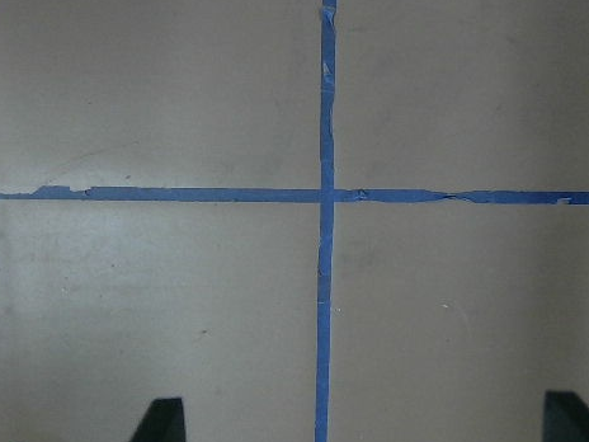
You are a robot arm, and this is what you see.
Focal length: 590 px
pixel (41, 126) depth (from camera) (centimetres): 43.0
pixel (345, 217) camera range (centimetres): 44.1
distance from pixel (310, 10) to pixel (269, 358) (centimetres): 26.6
nearer to lens (pixel (269, 358) / pixel (310, 10)): pixel (310, 10)
measured depth of pixel (149, 142) (centimetres): 43.1
depth to pixel (387, 125) (centimetres): 42.3
pixel (451, 386) range from camera (centimetres): 47.4
